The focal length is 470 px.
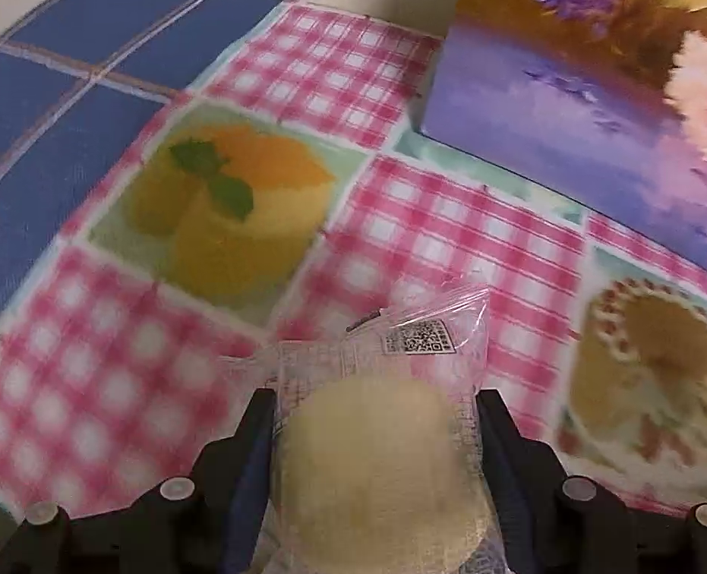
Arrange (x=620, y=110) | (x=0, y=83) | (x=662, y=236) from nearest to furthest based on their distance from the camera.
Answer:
(x=620, y=110)
(x=662, y=236)
(x=0, y=83)

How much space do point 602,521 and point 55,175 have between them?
30.6 centimetres

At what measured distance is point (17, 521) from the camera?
0.149 metres

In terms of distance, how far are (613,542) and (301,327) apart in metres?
0.160

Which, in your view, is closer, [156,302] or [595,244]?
[156,302]

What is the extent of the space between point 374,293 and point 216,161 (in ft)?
0.386

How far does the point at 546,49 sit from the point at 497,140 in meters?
0.061

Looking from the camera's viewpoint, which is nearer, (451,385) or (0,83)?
(451,385)

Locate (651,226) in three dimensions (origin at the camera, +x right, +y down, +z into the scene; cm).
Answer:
(17.2, -3.5, 22.9)

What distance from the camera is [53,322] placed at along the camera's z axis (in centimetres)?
19.6

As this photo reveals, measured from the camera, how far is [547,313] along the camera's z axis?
8.26 inches

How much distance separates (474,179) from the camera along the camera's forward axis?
24.8 cm

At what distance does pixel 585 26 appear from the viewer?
17.9 centimetres

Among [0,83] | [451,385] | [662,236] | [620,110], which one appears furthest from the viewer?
[0,83]

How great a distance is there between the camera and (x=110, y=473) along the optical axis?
0.166m

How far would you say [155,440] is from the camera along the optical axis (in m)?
0.174

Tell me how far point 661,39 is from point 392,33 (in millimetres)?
202

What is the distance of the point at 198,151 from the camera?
248 mm

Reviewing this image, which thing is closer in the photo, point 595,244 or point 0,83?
point 595,244

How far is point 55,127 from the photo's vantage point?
0.260 m

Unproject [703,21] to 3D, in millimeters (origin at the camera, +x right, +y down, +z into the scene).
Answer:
(164, -126, 147)

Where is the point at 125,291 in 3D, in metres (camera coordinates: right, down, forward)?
(-0.110, 0.003, 0.206)
